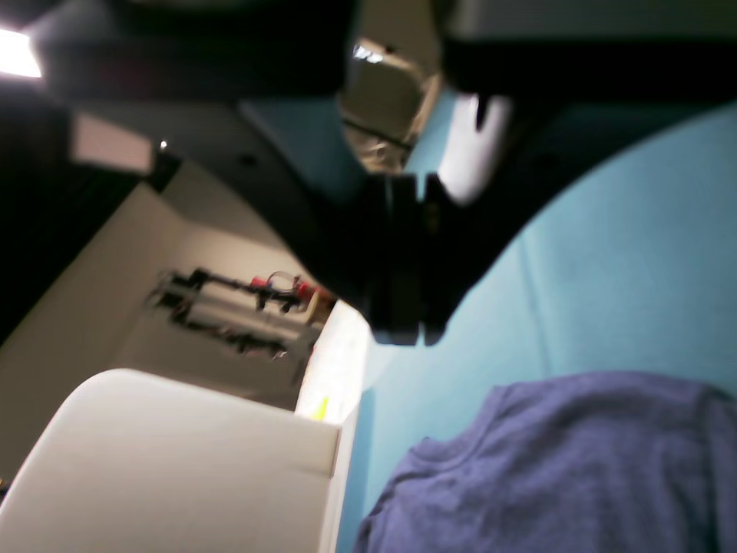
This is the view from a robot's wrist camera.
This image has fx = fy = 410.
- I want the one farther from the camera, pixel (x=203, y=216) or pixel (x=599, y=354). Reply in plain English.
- Pixel (x=203, y=216), it's more distant.
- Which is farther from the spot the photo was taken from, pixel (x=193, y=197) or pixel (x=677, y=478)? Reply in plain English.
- Probably pixel (x=193, y=197).
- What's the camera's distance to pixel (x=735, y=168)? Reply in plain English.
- Roughly 19.0cm.
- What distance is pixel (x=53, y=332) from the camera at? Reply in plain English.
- Maybe 336.7cm.
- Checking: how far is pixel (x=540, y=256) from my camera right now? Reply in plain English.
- About 32.5cm.
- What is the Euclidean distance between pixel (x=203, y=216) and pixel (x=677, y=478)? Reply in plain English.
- 493.2cm
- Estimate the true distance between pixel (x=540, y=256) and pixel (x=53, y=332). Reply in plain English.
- ~402.3cm
